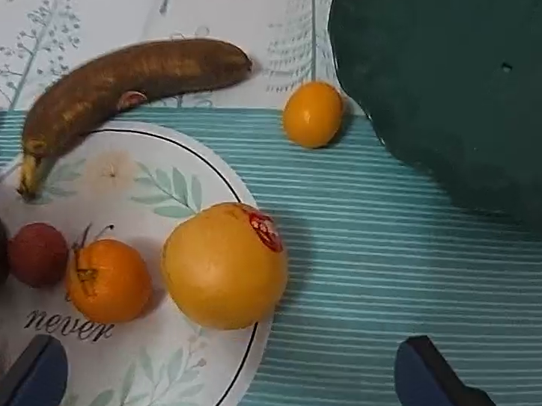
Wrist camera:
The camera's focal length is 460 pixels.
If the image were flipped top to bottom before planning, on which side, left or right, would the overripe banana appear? left
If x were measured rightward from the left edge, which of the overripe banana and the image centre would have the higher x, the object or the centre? the centre
